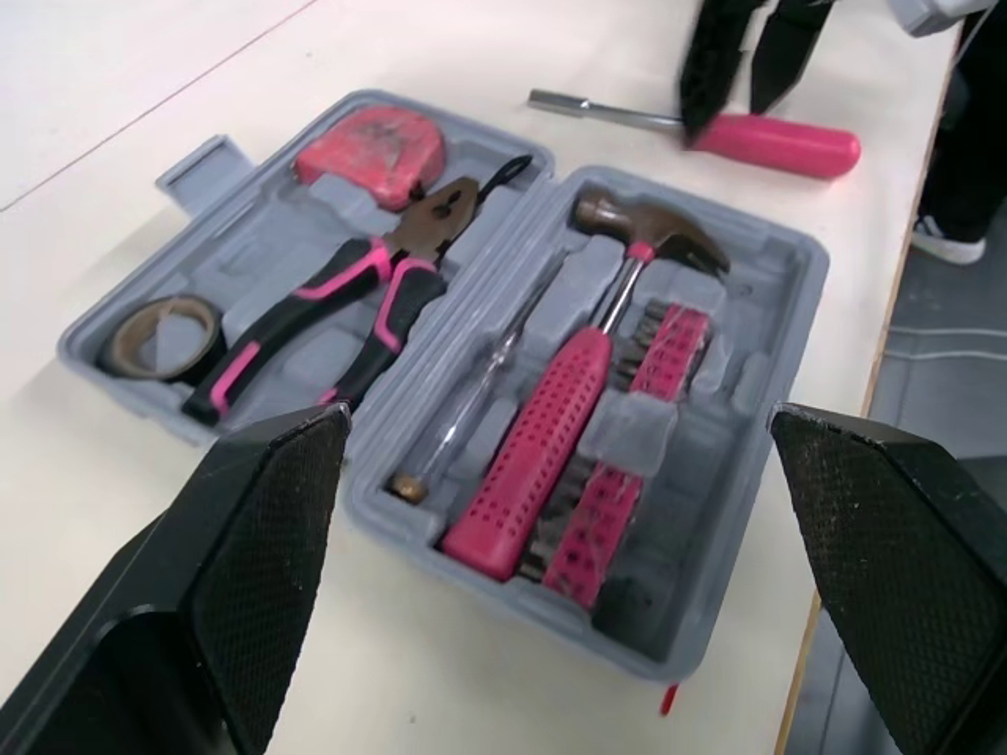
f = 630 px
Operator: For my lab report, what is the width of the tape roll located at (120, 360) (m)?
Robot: 0.043
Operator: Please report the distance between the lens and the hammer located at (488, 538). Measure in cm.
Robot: 19.6
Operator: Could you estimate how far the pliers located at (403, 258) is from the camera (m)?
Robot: 0.269
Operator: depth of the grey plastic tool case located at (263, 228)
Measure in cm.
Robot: 28.2
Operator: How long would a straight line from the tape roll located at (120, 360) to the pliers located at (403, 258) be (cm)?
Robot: 11.7
